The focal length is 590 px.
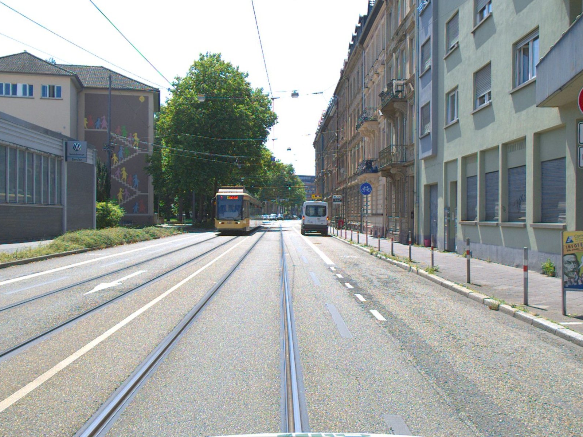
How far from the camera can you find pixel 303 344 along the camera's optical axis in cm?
716

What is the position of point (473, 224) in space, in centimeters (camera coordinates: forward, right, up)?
(2070, 643, -21)

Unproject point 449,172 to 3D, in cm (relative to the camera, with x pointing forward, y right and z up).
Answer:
(2412, 649, 181)

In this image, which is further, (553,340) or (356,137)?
(356,137)

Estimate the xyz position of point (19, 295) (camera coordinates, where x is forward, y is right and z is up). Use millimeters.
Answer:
(11196, -5159, -1392)

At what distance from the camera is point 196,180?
185 feet

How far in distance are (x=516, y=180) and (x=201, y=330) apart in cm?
1260

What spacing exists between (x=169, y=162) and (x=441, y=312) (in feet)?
175

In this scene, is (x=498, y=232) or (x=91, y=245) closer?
(x=498, y=232)

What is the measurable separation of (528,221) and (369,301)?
735cm

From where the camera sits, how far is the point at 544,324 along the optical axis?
8756mm

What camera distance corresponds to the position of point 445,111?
24.3 meters

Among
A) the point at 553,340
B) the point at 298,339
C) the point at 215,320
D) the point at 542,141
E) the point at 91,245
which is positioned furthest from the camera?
the point at 91,245

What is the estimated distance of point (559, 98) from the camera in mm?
13315

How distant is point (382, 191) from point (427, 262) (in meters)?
20.9

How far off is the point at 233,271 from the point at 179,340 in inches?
350

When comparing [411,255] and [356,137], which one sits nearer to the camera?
[411,255]

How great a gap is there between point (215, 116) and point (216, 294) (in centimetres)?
4877

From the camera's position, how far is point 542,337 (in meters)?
7.90

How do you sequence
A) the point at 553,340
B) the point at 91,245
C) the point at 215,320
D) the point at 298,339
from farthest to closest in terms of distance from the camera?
the point at 91,245 > the point at 215,320 > the point at 553,340 > the point at 298,339

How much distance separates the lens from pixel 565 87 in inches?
469

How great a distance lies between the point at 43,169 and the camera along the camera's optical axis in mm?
32912

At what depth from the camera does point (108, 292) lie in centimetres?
1155
